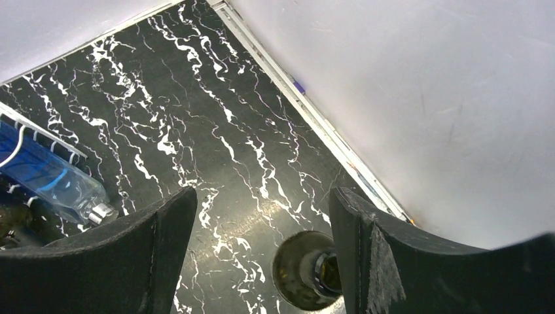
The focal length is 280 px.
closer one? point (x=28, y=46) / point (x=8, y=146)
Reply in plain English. The nearer one is point (x=8, y=146).
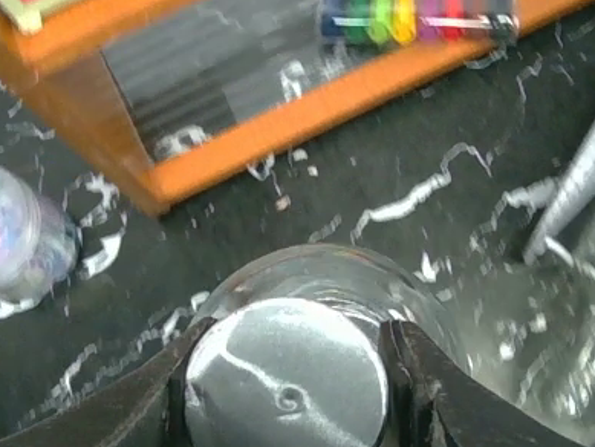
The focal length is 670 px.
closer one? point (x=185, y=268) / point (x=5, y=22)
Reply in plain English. The nearer one is point (x=5, y=22).
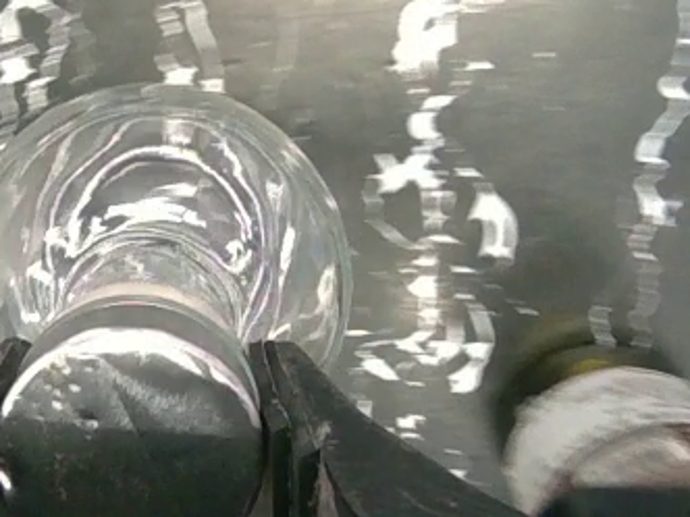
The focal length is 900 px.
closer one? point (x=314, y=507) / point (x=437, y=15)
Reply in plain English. The nearer one is point (x=314, y=507).
